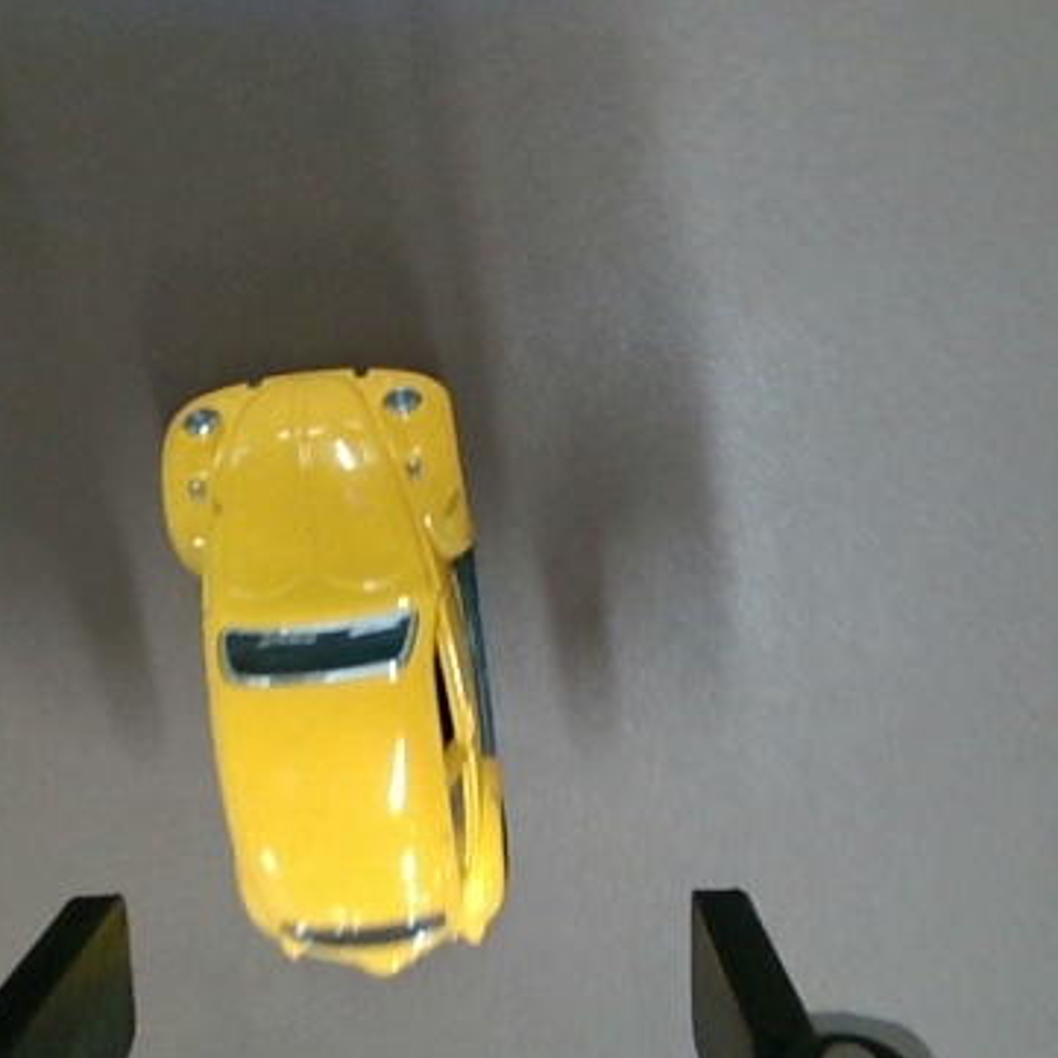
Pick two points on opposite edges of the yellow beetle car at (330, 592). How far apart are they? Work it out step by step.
Actual span: about 9.6 cm
Edge pixels: (294, 373), (394, 972)
Span in pixels = sqrt((394 - 294)^2 + (972 - 373)^2) = 607 px
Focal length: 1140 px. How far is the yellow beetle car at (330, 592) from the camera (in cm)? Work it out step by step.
Distance = focal length * actual span / span in pixels = 1140 * 9.6 / 607 = 18.0 cm
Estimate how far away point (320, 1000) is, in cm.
21.8
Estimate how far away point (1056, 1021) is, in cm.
21.8
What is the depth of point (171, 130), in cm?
17.7
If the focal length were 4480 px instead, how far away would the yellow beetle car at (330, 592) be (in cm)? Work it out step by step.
Distance = focal length * actual span / span in pixels = 4480 * 9.6 / 607 = 70.9 cm
